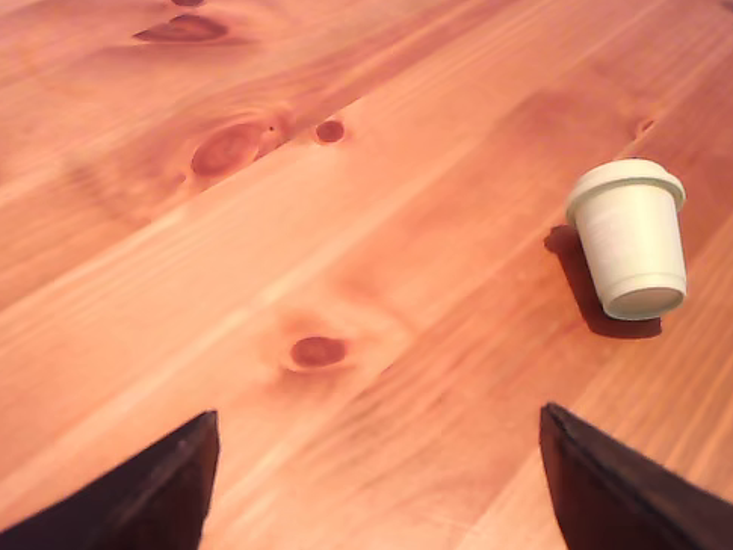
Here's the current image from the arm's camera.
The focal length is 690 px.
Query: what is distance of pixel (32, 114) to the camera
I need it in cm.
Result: Roughly 25.7 cm.
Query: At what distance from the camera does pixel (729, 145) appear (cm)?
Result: Roughly 29.4 cm.
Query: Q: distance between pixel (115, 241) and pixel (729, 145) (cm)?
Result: Roughly 24.8 cm.
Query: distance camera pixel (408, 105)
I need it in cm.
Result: Roughly 28.8 cm.
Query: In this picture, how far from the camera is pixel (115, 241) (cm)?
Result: Roughly 22.4 cm.
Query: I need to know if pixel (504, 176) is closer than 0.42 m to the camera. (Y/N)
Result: Y.
